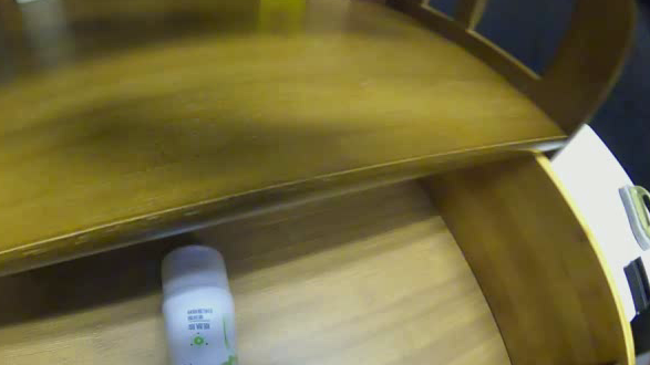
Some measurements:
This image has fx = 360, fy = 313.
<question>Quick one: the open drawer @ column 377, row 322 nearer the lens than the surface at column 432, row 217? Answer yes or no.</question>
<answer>yes</answer>
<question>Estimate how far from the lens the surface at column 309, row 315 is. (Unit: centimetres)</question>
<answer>19 cm</answer>
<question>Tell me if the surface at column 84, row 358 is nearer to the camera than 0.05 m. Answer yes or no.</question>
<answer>no</answer>
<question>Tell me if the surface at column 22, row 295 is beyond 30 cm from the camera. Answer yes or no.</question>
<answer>no</answer>
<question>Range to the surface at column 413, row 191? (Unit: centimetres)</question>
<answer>27 cm</answer>
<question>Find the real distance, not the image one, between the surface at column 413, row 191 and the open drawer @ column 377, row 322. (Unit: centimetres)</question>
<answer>12 cm</answer>
